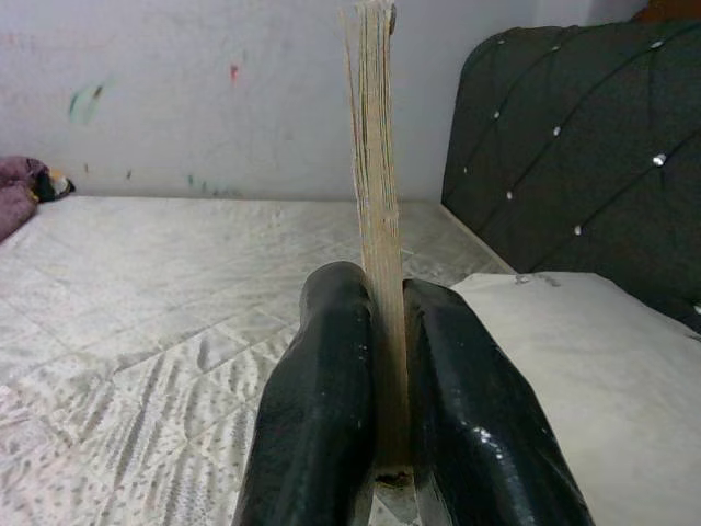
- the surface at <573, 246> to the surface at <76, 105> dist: 55.0in
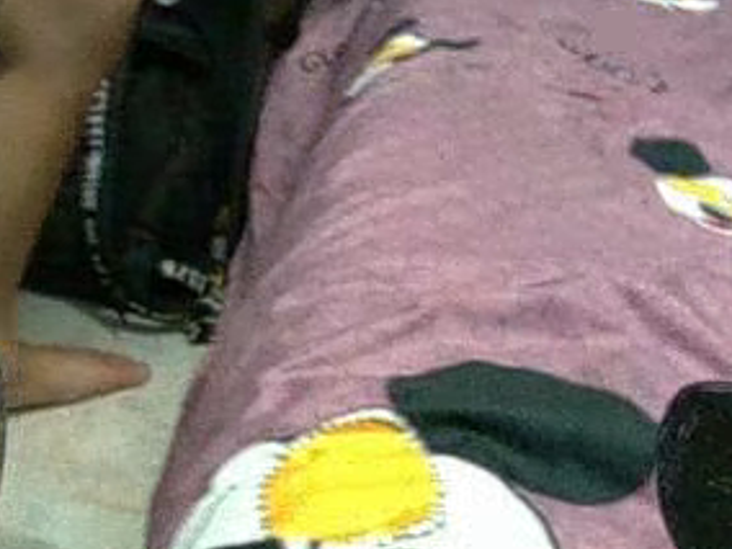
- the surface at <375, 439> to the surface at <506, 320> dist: 4.2in
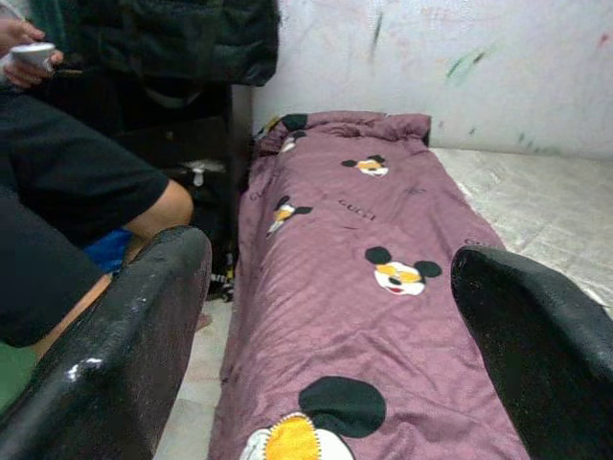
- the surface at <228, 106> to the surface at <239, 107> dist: 4.7in
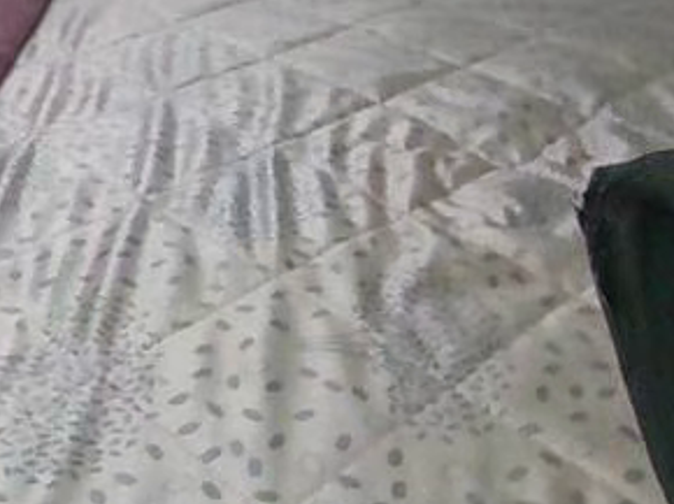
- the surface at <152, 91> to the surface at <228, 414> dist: 11.8in
